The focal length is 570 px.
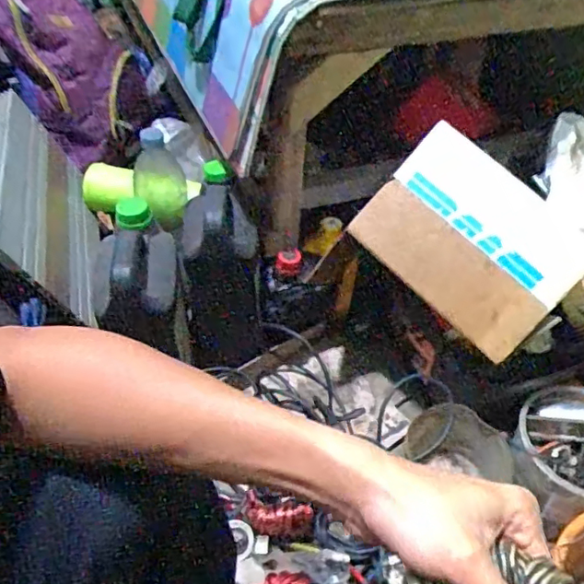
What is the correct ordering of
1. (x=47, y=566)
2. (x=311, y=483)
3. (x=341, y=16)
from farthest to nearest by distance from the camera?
(x=341, y=16), (x=47, y=566), (x=311, y=483)

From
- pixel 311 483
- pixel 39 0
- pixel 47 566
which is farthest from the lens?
pixel 39 0

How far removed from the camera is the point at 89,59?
3.908 feet

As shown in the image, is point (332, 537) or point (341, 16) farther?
point (332, 537)

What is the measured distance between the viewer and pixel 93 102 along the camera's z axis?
117.8 centimetres

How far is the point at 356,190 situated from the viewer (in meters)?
1.036

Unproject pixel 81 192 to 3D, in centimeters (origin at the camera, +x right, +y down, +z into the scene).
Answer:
(-37.8, -17.7, 103.8)

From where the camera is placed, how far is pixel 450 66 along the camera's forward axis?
34.66 inches

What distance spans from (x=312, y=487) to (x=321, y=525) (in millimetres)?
533

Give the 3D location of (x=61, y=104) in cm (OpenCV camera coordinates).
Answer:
(-47.6, -38.6, 119.9)

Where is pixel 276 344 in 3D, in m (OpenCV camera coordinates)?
(-0.026, 0.096, 1.011)

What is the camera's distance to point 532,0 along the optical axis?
0.804 metres

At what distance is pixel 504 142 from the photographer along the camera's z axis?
1.086 metres

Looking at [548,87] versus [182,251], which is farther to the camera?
[548,87]

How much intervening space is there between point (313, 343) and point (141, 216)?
37.3 cm

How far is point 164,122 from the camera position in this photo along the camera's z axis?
3.789ft

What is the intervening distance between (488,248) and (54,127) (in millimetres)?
955

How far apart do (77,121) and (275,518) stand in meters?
0.907

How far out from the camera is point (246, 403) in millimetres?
331

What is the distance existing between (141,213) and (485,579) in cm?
70.3

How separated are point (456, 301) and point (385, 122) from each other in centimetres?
35.2

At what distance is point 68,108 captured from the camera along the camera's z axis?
1.196 metres

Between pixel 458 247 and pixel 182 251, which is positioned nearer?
pixel 458 247
